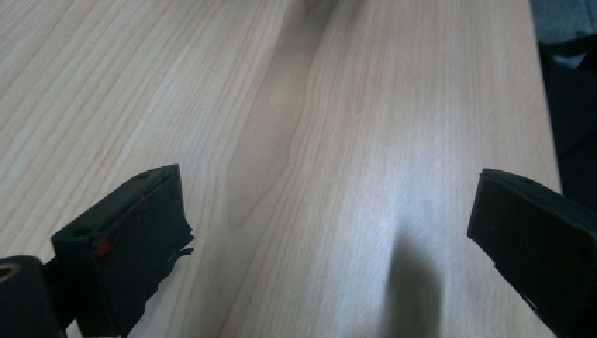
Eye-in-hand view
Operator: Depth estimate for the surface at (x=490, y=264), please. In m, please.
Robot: Approx. 0.11 m.
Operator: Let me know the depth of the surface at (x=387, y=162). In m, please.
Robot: Approx. 0.13 m.
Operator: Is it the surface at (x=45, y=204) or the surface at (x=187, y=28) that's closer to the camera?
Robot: The surface at (x=45, y=204).
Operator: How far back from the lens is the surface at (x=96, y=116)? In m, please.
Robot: Approx. 0.13 m.
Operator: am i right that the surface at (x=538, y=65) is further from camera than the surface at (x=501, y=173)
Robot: Yes.
